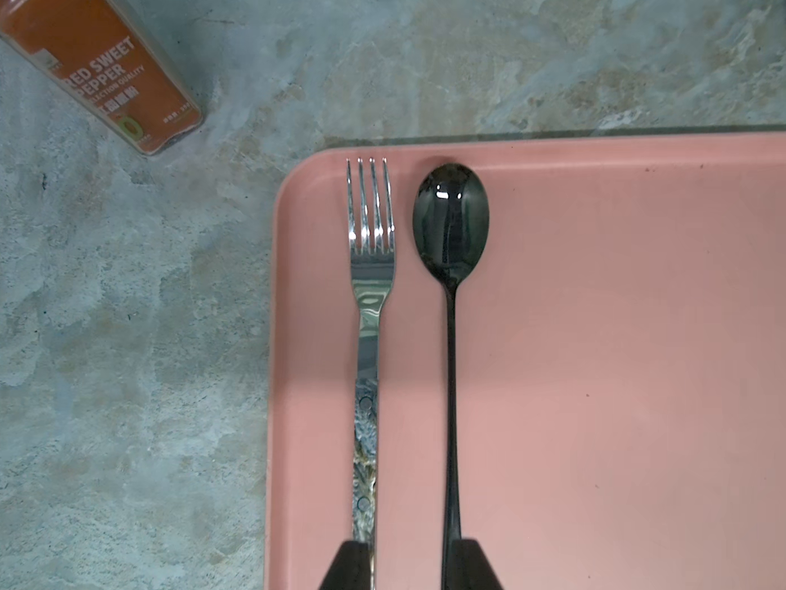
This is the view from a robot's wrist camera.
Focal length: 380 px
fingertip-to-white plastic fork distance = White plastic fork not found
TCP approach distance the fork = 0.109 m
